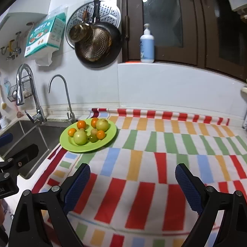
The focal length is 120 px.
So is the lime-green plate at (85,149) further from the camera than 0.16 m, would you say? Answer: Yes
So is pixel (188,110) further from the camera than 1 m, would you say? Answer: No
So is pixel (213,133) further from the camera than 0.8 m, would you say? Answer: No
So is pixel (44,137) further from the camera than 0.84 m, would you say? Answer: No
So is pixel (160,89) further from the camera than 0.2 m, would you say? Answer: Yes
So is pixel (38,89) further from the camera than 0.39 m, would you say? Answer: Yes
